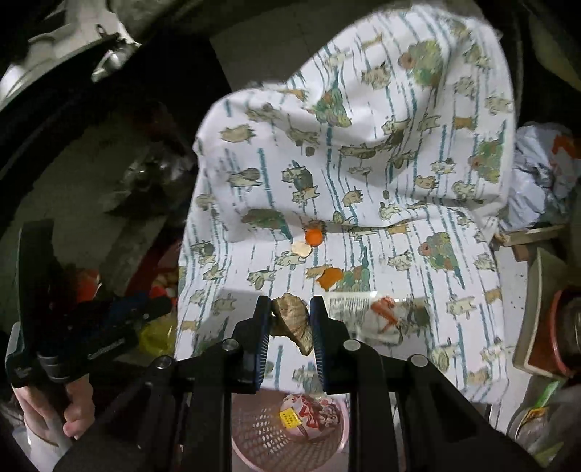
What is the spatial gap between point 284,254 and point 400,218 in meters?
0.213

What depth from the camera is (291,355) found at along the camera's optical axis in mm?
281

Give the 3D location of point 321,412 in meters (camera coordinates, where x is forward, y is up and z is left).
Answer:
(0.430, -0.411, -0.077)

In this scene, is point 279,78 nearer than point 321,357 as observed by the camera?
No

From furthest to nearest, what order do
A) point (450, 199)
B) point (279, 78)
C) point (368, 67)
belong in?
point (279, 78) → point (450, 199) → point (368, 67)

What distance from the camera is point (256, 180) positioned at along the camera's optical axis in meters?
0.294

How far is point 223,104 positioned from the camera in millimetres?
238

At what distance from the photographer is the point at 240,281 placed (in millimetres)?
388

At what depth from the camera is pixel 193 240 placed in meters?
0.416

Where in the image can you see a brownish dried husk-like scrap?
[294, 323]

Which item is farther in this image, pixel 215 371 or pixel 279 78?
pixel 279 78

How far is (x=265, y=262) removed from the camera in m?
0.397

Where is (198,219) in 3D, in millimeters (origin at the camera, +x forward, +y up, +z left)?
(394, 47, 172)

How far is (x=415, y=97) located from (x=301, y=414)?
0.675 meters

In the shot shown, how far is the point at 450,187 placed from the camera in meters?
0.300

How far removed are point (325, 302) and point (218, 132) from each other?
0.278m

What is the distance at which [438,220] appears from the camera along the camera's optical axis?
1.088 feet

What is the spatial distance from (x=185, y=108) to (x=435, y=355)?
72.8cm

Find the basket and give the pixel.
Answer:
[254,436]
